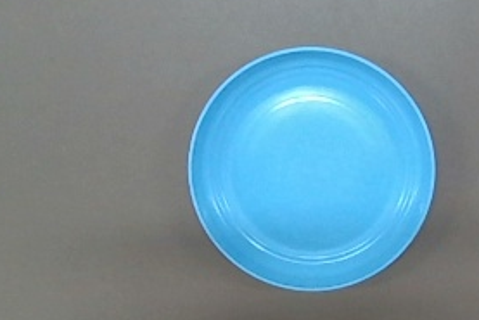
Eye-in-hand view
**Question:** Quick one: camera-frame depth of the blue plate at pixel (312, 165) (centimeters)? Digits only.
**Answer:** 55

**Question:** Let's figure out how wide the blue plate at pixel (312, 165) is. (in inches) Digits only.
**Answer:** 8

